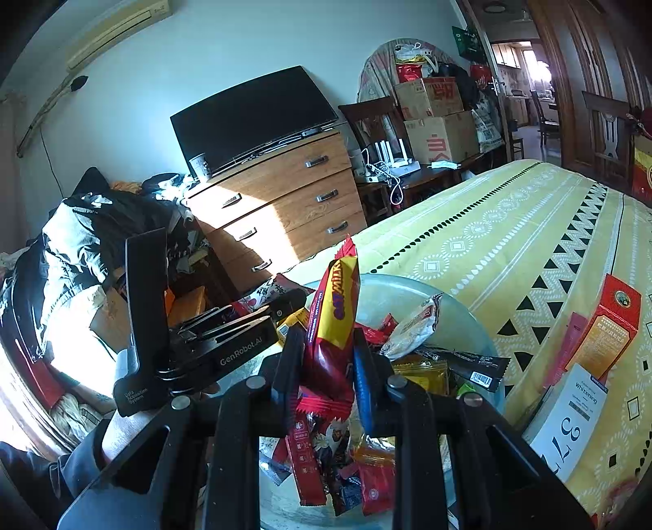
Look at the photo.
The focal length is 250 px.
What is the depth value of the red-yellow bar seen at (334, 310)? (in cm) around 10.6 centimeters
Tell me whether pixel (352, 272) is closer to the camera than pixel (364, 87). yes
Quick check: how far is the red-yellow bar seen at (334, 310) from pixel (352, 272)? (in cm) around 2.4 centimeters
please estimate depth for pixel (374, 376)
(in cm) around 8.0 centimeters
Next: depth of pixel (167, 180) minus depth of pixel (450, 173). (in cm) around -27.8 centimeters
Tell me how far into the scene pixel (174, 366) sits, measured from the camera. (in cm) around 11.5 centimeters
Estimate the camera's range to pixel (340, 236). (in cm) around 129.8 centimeters
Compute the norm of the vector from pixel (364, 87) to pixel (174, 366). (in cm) around 181.9 centimeters
